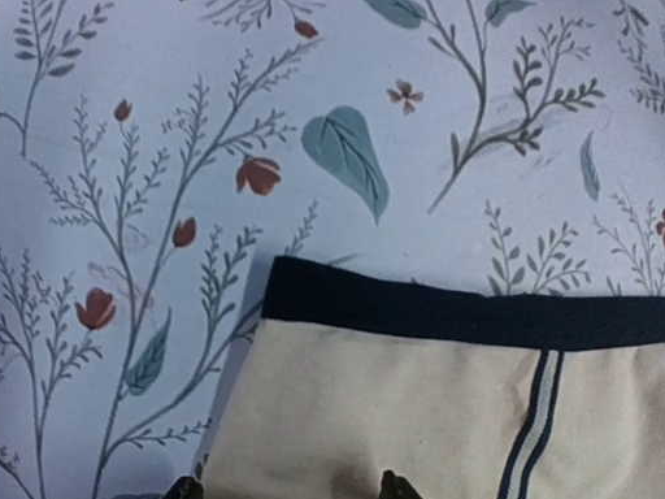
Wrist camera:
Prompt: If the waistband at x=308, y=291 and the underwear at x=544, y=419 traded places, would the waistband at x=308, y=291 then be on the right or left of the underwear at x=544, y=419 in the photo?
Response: right

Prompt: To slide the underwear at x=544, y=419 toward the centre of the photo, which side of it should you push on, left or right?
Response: right

